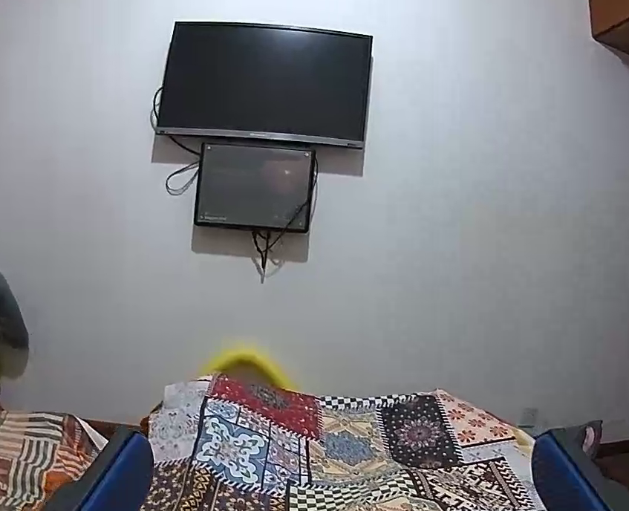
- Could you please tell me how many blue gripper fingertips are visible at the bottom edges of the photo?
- Two fingertips
- So how far away from us is point [167, 275] in this picture in meters?
- 1.58 m
- Determine whether the TV at [264, 85] is located at a distance greater than 2.3 m from the camera. (yes/no)
- No
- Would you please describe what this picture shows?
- A robot's or hand-held gripper's camera looks across colourful patterned fabric towards a pale wall with a dark screen and a flat panel mounted on it, with a curved yellow object behind the fabric.
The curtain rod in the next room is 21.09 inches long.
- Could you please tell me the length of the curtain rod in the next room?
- The curtain rod in the next room is 21.09 inches long.
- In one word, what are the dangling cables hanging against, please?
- Wall
- Looking at this photo, what's the depth of point [341, 506] in meters?
- 0.61 m
- Find the distance between point [131, 366] and the camera. I need it in meters.
- 1.58 m
